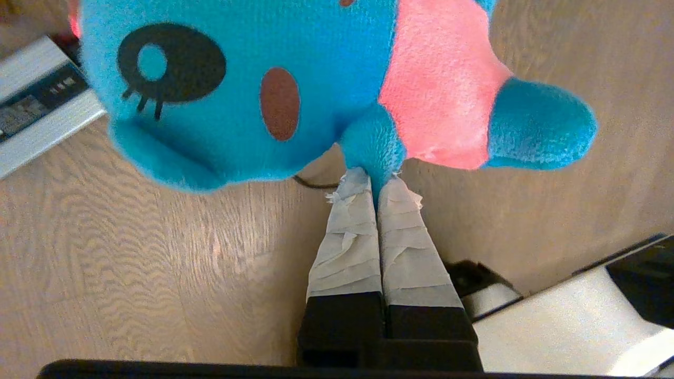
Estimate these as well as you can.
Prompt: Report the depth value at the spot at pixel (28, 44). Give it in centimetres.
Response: 46.5 centimetres

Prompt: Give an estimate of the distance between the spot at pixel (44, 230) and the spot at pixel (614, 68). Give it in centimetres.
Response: 141.6 centimetres

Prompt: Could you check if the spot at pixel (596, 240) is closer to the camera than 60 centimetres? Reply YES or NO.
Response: NO

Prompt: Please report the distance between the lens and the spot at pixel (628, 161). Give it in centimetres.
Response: 119.9 centimetres

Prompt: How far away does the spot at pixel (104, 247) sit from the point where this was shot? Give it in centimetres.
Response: 60.5 centimetres

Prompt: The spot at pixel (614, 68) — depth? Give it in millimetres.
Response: 986 millimetres

